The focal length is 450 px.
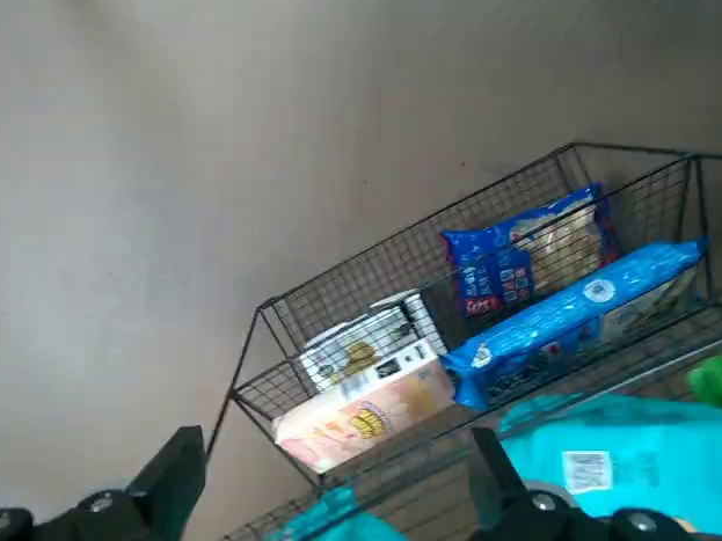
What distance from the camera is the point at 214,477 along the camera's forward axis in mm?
608

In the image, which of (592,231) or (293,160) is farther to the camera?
(293,160)

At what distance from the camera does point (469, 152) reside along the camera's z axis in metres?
0.545

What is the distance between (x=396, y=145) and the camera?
0.549 metres

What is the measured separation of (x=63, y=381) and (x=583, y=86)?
76.9 centimetres

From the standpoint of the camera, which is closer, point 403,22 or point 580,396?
point 580,396

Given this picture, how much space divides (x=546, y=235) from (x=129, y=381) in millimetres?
559

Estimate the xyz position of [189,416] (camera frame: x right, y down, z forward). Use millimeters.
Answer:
(-230, 196, 601)

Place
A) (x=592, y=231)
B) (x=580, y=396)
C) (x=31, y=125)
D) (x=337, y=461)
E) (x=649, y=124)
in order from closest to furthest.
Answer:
1. (x=580, y=396)
2. (x=337, y=461)
3. (x=592, y=231)
4. (x=649, y=124)
5. (x=31, y=125)

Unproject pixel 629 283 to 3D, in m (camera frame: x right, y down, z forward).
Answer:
(0.212, 0.010, 0.350)

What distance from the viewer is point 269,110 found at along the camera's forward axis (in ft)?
1.814

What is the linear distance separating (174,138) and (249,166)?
10.1 cm

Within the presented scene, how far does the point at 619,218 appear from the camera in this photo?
0.536 meters

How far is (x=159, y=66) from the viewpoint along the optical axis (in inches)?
21.81

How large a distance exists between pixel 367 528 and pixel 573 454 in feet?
0.355

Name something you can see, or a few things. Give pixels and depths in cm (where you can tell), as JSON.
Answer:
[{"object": "blue snack bag", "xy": [519, 255], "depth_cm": 49.2}, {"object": "wire basket", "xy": [341, 295]}]

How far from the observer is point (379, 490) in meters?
0.189

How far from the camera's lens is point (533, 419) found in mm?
177
